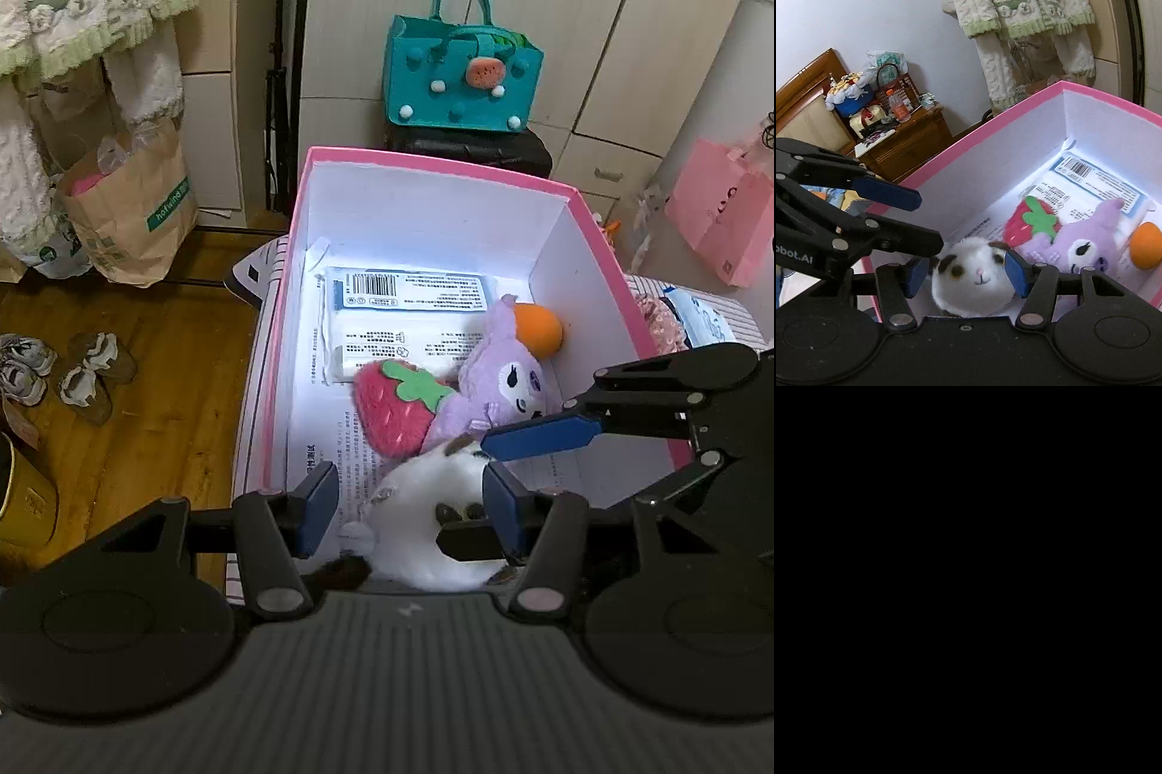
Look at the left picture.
more remote of the spot at (x=569, y=331) and the wooden floor at (x=163, y=388) - The wooden floor at (x=163, y=388)
viewer distance to the teal felt bag at (x=461, y=78) - 27 inches
the spot at (x=353, y=264) distance from lens - 14 inches
the orange ball at (x=541, y=331) vs the purple plush doll at (x=497, y=370) farther - The orange ball
depth reading for the red strawberry plush at (x=390, y=412) - 10 inches
